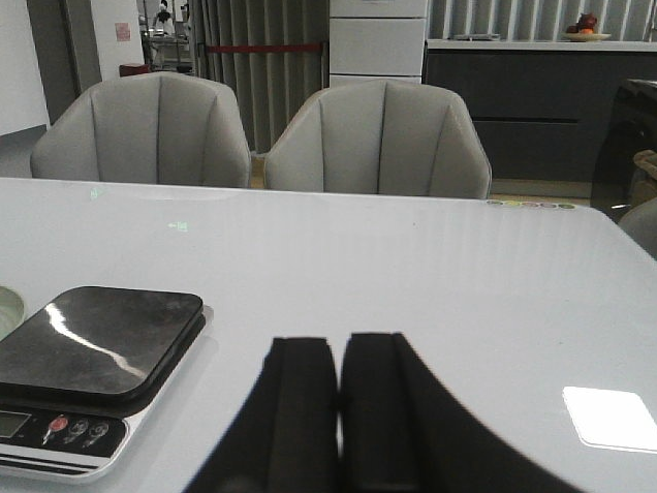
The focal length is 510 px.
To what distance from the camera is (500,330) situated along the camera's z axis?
49.2cm

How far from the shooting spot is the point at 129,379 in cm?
36.2

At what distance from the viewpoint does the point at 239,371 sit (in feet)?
1.401

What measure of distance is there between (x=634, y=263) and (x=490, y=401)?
1.169 feet

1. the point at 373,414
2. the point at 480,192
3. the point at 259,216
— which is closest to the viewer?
the point at 373,414

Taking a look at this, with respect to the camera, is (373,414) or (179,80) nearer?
(373,414)

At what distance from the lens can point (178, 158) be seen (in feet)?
3.936

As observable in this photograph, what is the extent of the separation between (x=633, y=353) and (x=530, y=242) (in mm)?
251

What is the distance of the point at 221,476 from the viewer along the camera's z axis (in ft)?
0.240

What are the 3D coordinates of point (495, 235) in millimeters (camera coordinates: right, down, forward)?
(234, -16, 716)

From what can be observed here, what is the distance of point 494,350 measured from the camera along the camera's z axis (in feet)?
1.516

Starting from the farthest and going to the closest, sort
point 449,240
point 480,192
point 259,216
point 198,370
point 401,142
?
point 401,142
point 480,192
point 259,216
point 449,240
point 198,370

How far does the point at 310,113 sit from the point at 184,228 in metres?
0.518

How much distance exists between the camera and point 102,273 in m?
0.597

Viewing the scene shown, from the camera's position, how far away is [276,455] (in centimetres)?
7.9

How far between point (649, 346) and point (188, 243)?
1.749 ft

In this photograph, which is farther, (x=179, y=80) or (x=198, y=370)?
(x=179, y=80)

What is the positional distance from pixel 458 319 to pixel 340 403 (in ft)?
1.403

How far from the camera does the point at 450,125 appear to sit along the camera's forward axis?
106.5cm

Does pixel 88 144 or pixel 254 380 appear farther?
pixel 88 144

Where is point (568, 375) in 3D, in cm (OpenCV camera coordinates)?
(20.0, 10.8, 43.2)

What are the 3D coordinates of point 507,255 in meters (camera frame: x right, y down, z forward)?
(0.228, 0.012, 0.651)

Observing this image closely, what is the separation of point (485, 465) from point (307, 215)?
71.9 cm
